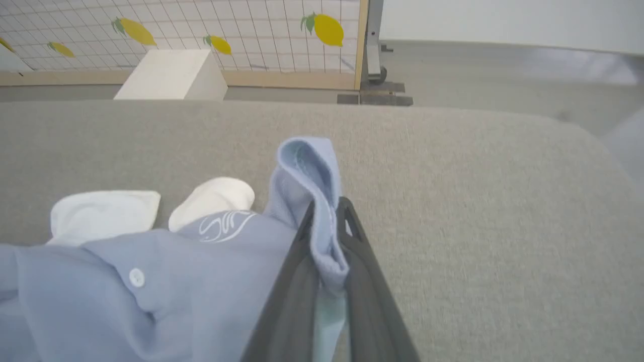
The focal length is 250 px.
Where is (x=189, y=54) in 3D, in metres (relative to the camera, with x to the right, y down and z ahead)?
(-0.415, -0.388, 0.757)

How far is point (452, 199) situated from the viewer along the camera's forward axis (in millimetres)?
242

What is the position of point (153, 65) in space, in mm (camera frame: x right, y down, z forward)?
(-522, -351, 745)

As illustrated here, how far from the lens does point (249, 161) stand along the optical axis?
0.896 feet

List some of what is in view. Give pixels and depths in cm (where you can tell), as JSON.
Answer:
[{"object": "garment", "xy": [307, 166]}, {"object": "pale box", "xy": [173, 75], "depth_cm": 71.1}, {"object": "white chest logo", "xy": [224, 227]}]

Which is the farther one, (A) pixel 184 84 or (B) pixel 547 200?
(A) pixel 184 84

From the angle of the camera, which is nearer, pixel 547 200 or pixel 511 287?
pixel 511 287

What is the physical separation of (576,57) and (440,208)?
1.087m

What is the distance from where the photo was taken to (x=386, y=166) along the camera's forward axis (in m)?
0.264

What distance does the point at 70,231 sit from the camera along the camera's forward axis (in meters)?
0.200

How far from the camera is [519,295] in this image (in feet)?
0.652

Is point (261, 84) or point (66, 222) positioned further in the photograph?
point (261, 84)

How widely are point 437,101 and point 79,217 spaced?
0.870 m

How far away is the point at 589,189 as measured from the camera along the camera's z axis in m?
0.252

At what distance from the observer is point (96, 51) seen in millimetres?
802

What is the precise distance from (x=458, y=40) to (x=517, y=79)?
9.87 inches

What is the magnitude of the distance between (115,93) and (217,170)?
3.200 feet

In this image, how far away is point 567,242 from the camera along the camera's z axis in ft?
0.727
